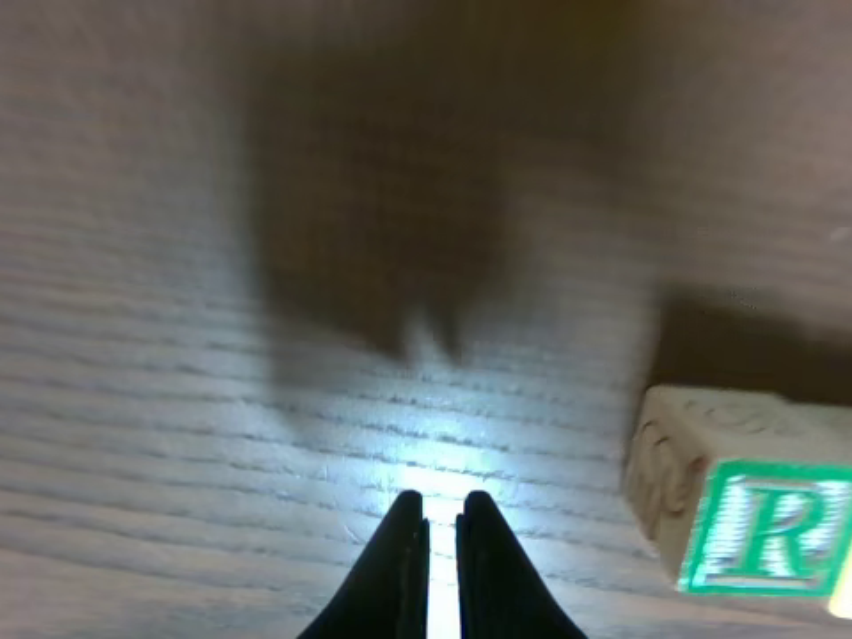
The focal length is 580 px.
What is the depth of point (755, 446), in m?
0.10
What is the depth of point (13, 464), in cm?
12.1
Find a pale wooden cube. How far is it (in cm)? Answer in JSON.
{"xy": [749, 480], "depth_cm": 9.6}
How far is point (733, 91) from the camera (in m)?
0.11
